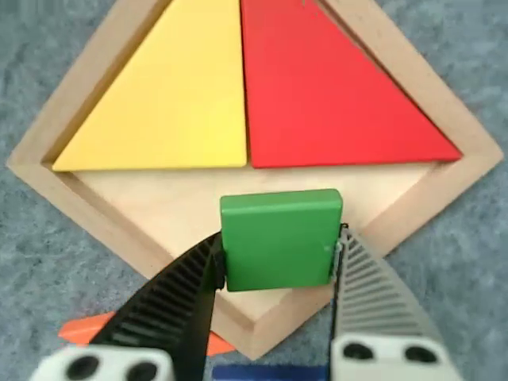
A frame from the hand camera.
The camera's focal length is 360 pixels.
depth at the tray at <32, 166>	0.126 m.
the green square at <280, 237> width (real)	0.037 m.
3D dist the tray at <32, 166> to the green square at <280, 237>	0.090 m.
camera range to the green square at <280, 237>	0.114 m.
